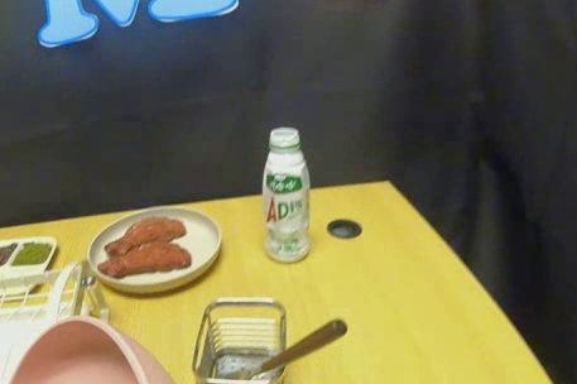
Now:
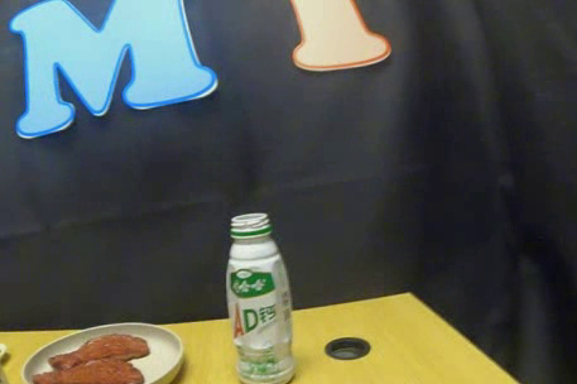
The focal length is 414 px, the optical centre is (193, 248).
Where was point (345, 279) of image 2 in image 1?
[338, 168]
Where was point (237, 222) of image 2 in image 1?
[275, 137]
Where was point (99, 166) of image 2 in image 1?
[123, 69]
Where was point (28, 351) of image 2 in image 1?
[83, 244]
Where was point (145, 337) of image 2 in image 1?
[181, 219]
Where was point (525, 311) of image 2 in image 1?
[481, 206]
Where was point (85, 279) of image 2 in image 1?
[115, 170]
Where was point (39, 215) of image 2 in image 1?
[69, 117]
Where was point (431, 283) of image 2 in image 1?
[405, 170]
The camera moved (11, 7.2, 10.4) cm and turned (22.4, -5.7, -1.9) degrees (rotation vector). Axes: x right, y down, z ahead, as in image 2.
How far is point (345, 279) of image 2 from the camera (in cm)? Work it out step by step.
Same point in image 1: (338, 168)
Lens distortion: too large to triangulate
Estimated depth ≈ 61.9 cm
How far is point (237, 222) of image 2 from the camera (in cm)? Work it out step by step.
Same point in image 1: (275, 137)
Lens distortion: too large to triangulate
Estimated depth ≈ 38.3 cm
